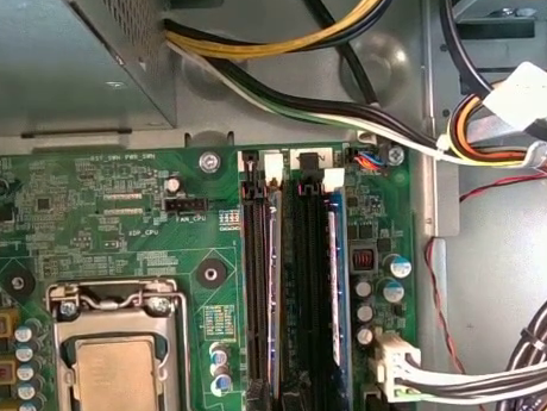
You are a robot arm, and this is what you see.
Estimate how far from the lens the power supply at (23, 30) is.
2.9 inches from the camera.

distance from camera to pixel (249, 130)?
Roughly 7.6 inches from the viewpoint.

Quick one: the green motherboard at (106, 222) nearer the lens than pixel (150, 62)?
No

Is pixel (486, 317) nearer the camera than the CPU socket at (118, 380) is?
No

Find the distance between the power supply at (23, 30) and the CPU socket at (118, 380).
Straight line: 5.5 inches.

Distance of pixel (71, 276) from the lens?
The camera is 7.0 inches from pixel (71, 276).

